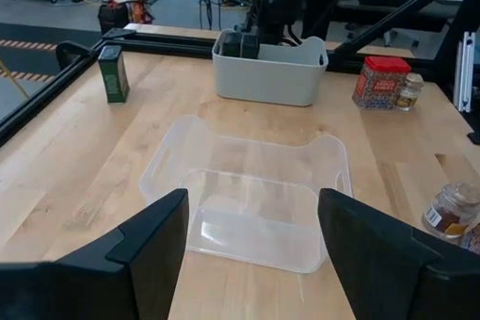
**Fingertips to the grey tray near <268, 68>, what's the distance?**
42.2 centimeters.

